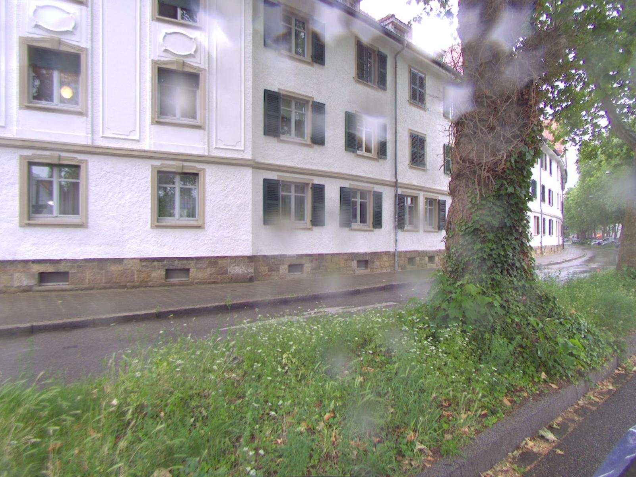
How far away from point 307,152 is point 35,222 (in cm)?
846

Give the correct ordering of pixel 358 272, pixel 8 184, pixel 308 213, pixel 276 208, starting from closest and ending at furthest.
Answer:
pixel 8 184
pixel 276 208
pixel 308 213
pixel 358 272

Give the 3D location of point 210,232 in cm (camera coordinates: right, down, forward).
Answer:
(-333, -19, 1240)

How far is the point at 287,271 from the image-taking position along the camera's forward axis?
45.5 ft

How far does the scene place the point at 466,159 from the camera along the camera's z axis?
4.83 meters

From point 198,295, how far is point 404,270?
32.7 ft

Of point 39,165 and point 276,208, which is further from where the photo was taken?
point 276,208

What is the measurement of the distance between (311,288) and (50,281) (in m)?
7.11

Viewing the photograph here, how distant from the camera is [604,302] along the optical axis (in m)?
6.85

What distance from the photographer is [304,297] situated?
419 inches

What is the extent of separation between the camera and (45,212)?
11.2 m

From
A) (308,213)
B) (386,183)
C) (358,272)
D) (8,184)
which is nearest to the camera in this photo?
(8,184)

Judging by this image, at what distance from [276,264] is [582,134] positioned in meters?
15.6

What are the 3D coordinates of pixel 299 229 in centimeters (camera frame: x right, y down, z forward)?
(-65, -32, 1427)

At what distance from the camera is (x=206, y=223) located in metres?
12.3

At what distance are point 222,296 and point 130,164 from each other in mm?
4780

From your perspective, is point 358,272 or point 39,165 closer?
point 39,165

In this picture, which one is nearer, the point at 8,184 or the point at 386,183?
the point at 8,184

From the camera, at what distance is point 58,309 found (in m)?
8.25

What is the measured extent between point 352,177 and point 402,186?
341 cm

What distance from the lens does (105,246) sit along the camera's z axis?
11254 millimetres

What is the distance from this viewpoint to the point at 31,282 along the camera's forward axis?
10.5 meters

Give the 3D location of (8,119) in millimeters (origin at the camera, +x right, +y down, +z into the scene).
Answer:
(-7994, -2968, 10342)
